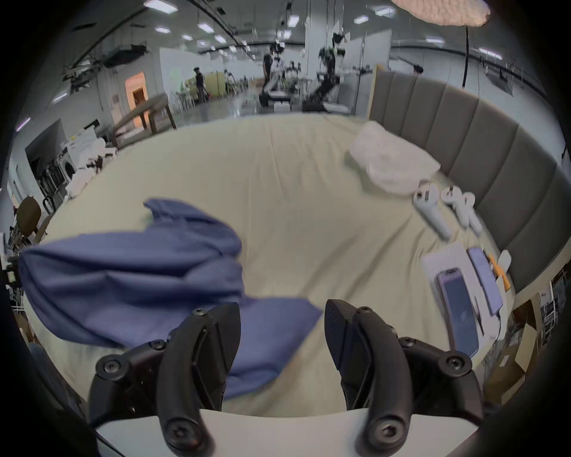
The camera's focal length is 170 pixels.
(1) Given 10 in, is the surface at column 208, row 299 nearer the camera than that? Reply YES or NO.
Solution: YES
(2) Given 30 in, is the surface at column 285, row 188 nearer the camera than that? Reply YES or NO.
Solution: YES
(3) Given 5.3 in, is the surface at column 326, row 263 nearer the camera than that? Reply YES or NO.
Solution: NO
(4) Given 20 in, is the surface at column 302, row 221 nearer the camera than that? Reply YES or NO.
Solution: YES
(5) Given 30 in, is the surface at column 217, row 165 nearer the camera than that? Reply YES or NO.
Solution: YES
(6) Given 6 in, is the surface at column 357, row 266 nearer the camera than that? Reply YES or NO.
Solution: NO
